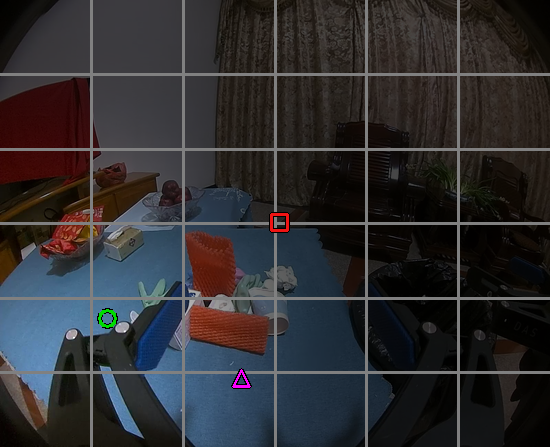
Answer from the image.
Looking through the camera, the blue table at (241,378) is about 25.1 centimetres away.
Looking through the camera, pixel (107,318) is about 30.8 centimetres away.
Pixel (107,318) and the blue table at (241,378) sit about 31.4 centimetres from each other.
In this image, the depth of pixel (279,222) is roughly 201.7 centimetres.
